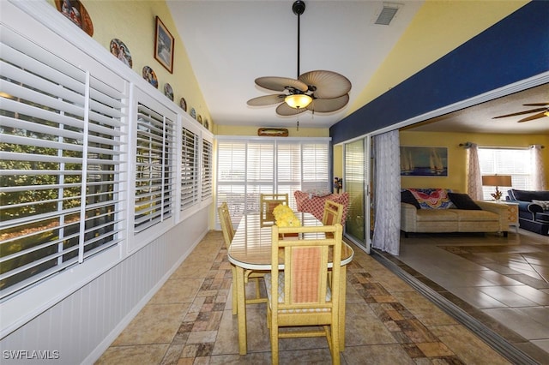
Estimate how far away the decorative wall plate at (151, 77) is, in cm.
215.0
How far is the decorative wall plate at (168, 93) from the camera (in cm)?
255.2
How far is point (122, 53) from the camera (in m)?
1.70
